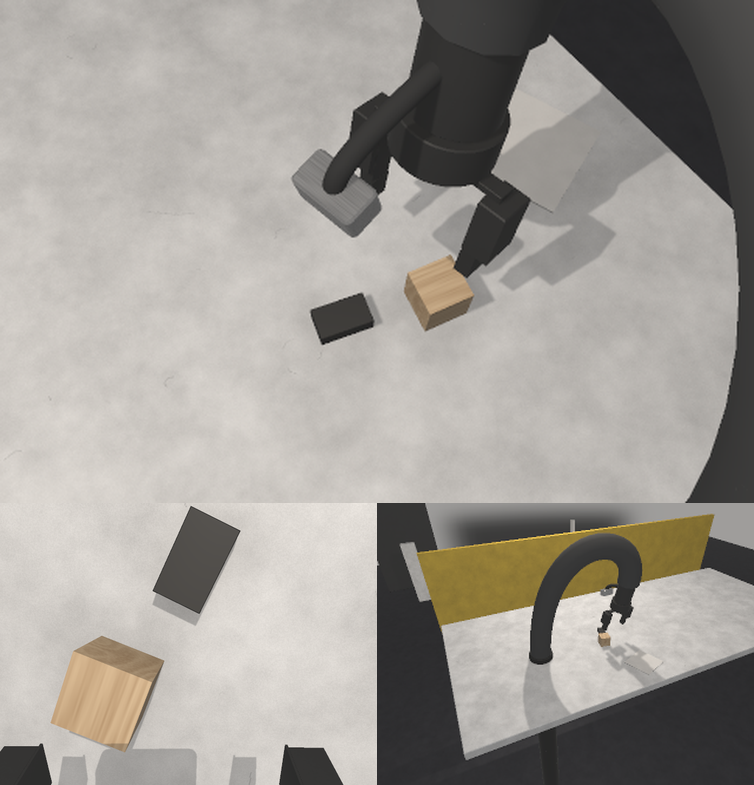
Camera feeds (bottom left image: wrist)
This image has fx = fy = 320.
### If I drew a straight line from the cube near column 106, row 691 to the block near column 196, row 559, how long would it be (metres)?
About 0.075 m, straight-line.

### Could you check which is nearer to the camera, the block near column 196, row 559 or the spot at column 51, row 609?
The block near column 196, row 559.

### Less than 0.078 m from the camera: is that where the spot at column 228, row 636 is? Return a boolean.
False

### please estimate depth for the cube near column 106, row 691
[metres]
I'd say 0.146 m.

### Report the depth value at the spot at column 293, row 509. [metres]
Depth: 0.160 m.

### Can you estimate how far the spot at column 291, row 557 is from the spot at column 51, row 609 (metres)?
Around 0.133 m.

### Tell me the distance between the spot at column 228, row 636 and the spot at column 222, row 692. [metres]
Straight line: 0.033 m.

